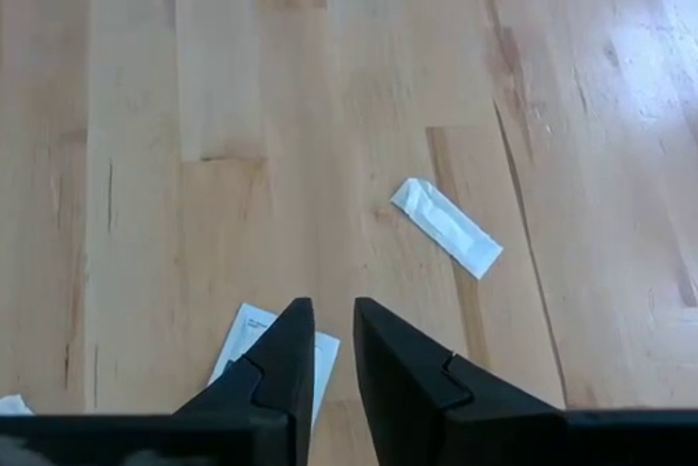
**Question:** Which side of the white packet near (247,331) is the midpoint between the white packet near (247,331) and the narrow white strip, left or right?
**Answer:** right

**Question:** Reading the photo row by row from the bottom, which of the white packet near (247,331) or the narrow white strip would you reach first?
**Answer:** the white packet

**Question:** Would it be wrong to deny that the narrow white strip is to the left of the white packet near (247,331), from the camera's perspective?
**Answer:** no

